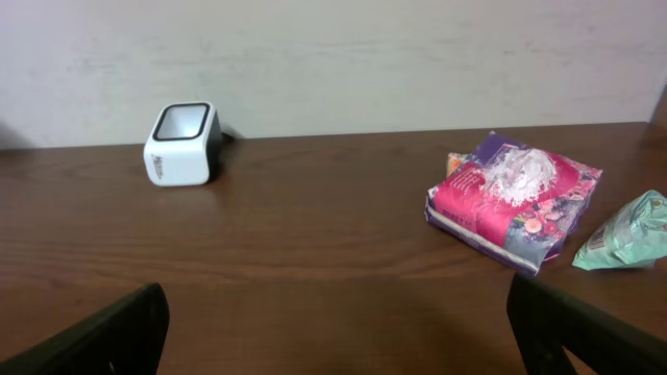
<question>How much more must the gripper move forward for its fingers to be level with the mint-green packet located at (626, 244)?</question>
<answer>6.8 inches</answer>
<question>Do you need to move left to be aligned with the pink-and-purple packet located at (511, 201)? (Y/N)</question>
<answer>N</answer>
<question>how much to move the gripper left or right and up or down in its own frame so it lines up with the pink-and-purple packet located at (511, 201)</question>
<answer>right 6.5 inches, down 2.8 inches</answer>
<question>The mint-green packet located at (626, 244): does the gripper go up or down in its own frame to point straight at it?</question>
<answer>down</answer>
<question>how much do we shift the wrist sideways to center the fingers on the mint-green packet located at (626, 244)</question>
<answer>right 10.1 inches</answer>
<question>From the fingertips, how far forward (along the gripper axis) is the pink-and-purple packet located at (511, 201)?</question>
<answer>8.1 inches</answer>
